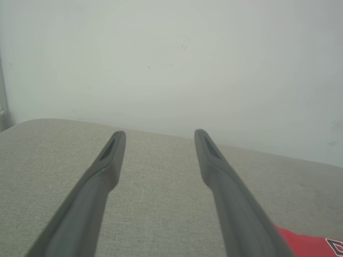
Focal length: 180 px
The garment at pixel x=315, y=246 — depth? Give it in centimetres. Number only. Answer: 25.6
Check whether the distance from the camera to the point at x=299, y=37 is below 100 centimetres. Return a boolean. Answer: True
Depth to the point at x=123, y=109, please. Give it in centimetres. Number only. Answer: 68.6
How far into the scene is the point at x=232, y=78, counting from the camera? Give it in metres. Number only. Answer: 0.644
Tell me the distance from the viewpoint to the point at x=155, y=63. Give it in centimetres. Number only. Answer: 61.5
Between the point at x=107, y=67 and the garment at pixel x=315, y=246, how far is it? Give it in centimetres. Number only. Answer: 69.2
